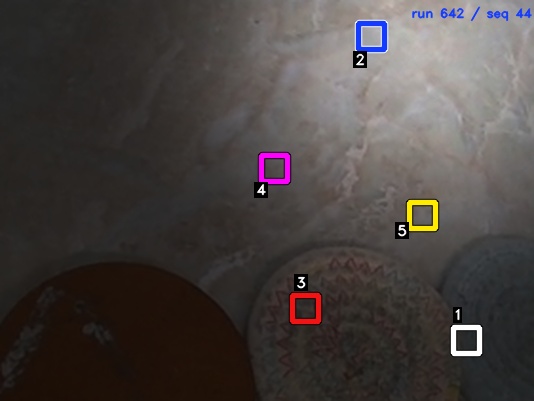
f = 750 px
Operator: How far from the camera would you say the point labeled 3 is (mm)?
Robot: 343 mm.
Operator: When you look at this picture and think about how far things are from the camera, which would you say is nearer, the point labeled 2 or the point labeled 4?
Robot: The point labeled 4.
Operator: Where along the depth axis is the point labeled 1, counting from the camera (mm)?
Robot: 360 mm.
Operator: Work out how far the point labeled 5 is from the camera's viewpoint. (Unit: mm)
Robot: 397 mm.
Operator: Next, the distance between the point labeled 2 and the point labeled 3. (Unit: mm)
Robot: 186 mm.
